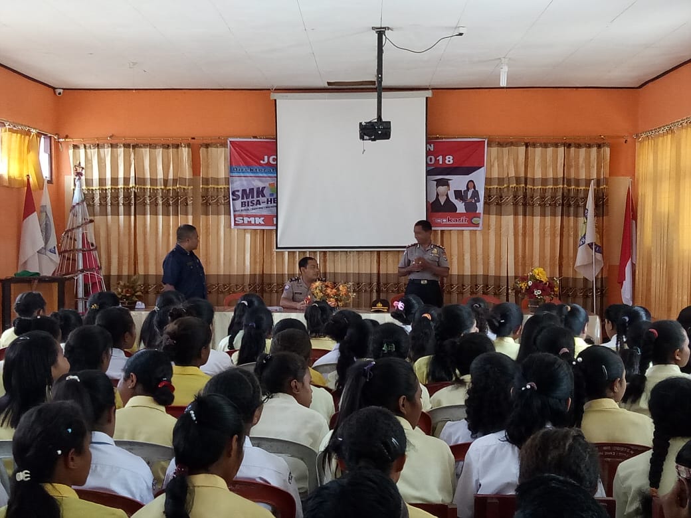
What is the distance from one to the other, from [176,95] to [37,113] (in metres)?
1.70

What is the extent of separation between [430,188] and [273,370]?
625 cm

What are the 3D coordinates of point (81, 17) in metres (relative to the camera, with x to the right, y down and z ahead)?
(-2.30, -2.11, 6.14)

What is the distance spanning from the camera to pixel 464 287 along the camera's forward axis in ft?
29.6

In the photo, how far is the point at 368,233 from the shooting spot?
8.90m

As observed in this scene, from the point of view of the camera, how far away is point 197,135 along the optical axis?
9.16 meters

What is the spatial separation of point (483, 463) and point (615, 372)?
0.86 m

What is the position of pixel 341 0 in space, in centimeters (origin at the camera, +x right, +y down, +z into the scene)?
(-3, -208, 566)

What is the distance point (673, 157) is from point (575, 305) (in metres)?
3.32

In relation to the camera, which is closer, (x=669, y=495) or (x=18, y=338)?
(x=669, y=495)

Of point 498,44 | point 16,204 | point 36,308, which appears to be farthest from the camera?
point 16,204

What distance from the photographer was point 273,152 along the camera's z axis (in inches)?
355

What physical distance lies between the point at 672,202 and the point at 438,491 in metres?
6.45

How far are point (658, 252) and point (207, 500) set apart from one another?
741 centimetres

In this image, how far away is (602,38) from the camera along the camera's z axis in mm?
6750

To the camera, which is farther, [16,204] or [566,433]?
[16,204]

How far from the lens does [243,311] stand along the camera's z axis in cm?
535

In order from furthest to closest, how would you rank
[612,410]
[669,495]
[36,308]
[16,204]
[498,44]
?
[16,204] > [498,44] > [36,308] > [612,410] > [669,495]

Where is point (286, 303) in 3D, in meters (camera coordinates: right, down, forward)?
(-0.63, 0.47, 7.50)

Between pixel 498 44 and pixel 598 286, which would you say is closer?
pixel 498 44

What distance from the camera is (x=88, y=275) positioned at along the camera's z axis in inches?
346

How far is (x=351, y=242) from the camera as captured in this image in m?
8.92

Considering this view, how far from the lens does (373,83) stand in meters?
8.76
